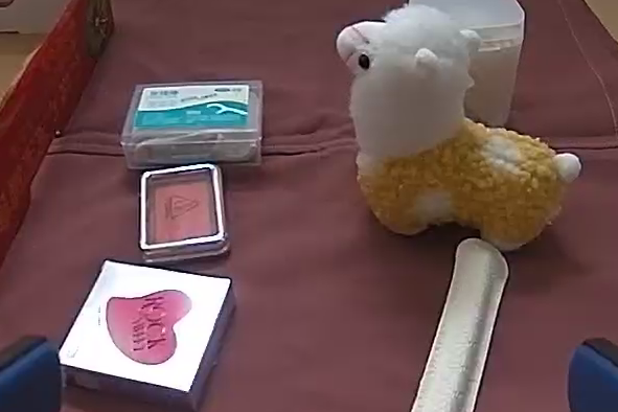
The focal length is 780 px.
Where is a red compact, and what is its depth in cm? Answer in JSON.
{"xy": [183, 210], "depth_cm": 42.3}
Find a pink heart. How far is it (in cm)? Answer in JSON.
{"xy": [149, 333], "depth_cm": 34.8}
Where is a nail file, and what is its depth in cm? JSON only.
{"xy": [460, 357], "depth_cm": 33.8}
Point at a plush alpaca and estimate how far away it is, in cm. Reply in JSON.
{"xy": [444, 137], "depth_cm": 37.8}
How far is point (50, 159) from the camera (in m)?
0.47
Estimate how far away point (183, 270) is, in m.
0.40
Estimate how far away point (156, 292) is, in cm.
36.7
